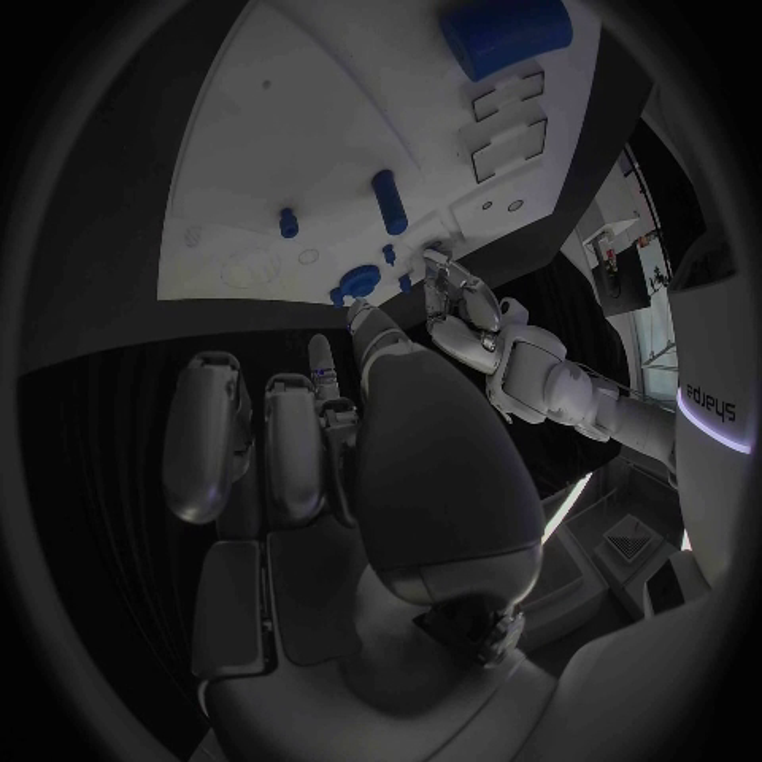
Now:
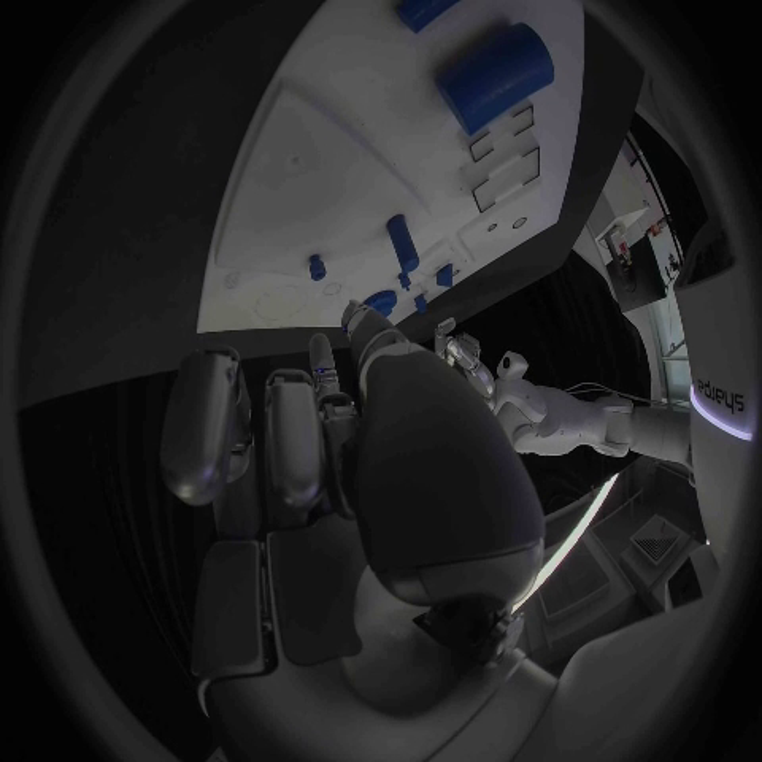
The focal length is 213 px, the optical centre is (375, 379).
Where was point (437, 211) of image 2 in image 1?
[430, 177]
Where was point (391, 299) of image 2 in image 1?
[374, 275]
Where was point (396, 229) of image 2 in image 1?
[382, 188]
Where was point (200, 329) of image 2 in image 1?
[161, 295]
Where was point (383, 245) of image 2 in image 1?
[367, 207]
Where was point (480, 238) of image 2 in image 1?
[473, 217]
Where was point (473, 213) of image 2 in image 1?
[469, 185]
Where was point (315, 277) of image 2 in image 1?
[285, 233]
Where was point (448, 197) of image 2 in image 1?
[443, 162]
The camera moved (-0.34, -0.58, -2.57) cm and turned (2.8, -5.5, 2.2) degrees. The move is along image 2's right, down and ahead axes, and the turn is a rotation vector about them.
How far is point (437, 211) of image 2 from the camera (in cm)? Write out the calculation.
Same point in image 1: (430, 177)
Lens distortion: too large to triangulate
Estimated depth ~ 18.3 cm
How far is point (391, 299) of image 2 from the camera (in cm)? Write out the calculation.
Same point in image 1: (374, 275)
Lens distortion: too large to triangulate
Estimated depth ~ 31.7 cm
